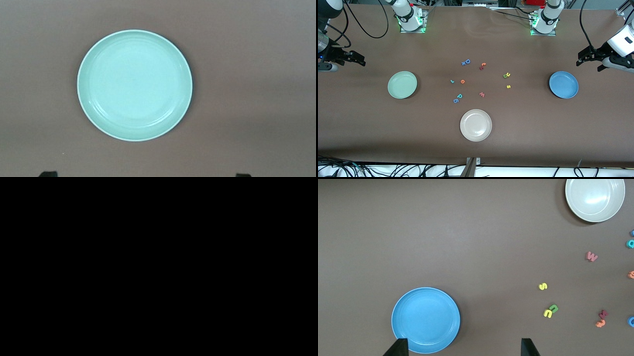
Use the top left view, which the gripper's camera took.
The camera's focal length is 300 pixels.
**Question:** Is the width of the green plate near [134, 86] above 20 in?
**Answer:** no

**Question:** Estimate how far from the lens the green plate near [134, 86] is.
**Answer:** about 21.1 in

